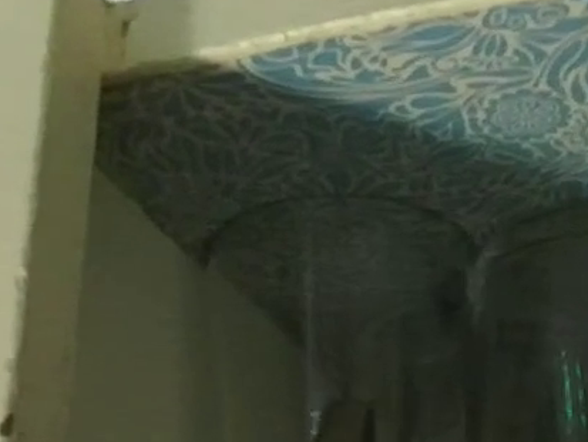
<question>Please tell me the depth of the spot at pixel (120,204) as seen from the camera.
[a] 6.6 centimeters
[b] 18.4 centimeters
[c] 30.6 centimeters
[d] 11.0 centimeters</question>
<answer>[c]</answer>
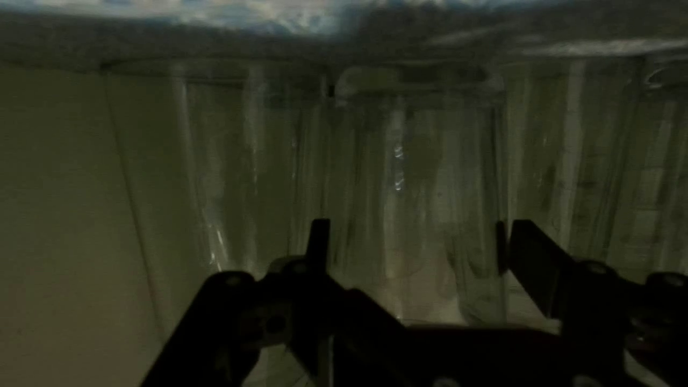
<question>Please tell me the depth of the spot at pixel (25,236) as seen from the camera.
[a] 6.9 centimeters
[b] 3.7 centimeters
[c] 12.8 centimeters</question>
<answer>[c]</answer>
